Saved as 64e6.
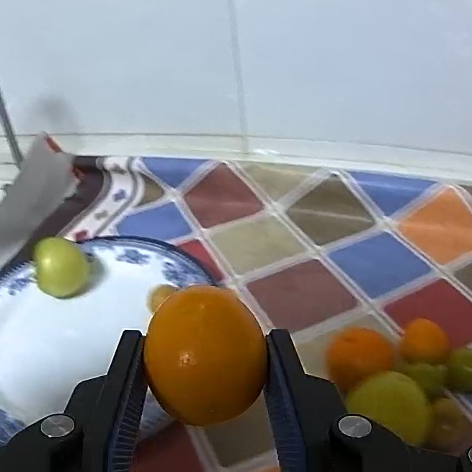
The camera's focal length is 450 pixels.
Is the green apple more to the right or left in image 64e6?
Left

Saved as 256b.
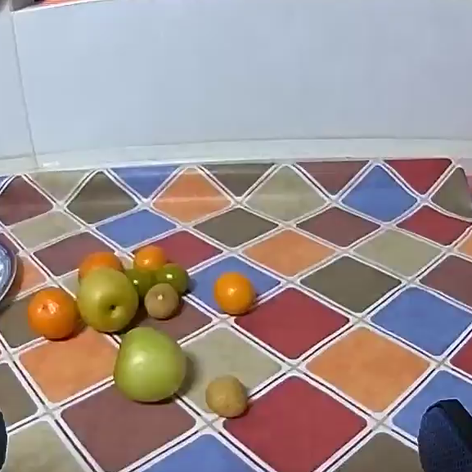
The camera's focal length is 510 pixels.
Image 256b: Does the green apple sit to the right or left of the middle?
Left

